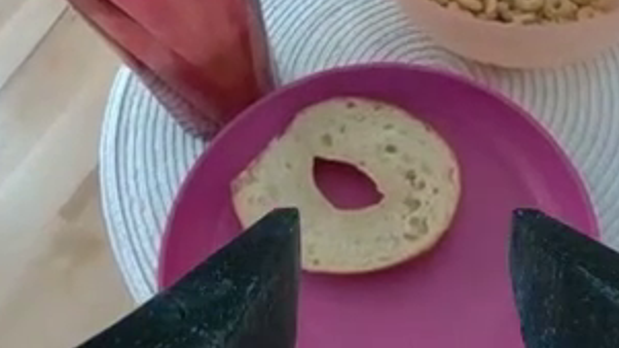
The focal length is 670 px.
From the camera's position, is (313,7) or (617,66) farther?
(313,7)

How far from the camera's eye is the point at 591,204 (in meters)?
0.285

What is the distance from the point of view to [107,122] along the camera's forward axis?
1.280ft

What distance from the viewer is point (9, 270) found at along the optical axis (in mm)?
360

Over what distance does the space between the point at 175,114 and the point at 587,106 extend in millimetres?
213

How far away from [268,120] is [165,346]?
0.280 metres

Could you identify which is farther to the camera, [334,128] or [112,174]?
[112,174]

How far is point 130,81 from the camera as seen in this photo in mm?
400

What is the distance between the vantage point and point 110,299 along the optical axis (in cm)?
34.2

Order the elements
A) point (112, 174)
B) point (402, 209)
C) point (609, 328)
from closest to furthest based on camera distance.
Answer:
point (609, 328), point (402, 209), point (112, 174)

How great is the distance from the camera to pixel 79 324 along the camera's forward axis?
0.339 meters

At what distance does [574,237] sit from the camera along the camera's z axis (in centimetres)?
9.2

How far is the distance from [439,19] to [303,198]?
0.107 metres

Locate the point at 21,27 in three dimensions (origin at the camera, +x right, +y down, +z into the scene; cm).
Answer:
(-18.9, -9.7, 44.1)

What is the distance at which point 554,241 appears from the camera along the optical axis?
0.090 m

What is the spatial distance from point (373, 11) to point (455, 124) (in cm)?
10.0

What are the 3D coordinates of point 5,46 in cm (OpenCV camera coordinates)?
(-19.7, -8.3, 43.6)

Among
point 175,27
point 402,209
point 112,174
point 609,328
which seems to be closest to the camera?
point 609,328

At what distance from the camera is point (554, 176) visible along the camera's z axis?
0.985ft

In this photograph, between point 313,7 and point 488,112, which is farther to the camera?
point 313,7

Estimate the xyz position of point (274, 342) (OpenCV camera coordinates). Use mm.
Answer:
(-4, 21, 88)

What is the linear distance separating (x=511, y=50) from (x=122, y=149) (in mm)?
217

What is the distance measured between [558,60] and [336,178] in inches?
4.87
